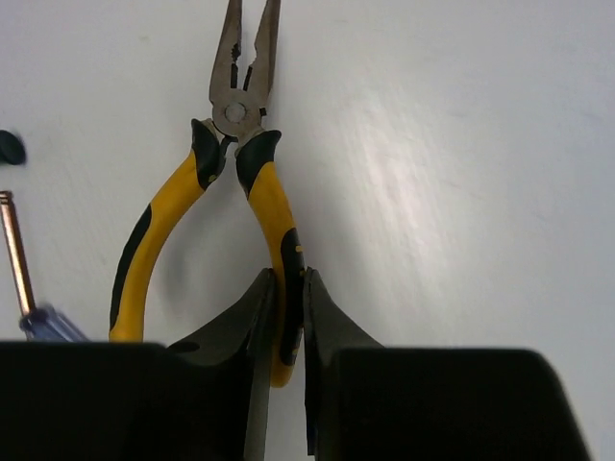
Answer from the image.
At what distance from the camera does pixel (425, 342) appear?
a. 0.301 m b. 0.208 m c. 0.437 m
b
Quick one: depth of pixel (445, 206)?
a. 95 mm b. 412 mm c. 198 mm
c
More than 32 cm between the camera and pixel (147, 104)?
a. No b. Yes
a
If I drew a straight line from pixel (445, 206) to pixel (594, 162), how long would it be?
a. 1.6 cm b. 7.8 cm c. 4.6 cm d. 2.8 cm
b
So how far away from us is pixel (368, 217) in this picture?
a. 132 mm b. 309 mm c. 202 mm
c
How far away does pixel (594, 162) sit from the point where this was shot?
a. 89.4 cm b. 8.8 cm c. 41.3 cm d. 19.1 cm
d
